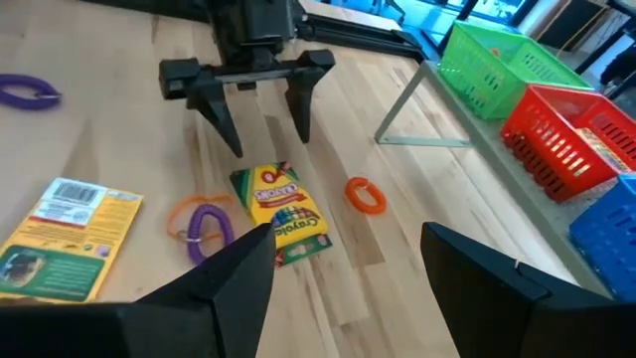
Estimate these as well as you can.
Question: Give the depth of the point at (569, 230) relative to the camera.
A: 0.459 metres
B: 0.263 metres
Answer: B

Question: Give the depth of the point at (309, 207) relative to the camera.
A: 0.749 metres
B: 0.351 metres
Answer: B

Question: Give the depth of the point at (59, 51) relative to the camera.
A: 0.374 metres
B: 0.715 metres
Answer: A

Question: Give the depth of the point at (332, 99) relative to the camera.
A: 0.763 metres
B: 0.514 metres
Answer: B

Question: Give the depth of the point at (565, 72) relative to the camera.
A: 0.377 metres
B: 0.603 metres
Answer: A

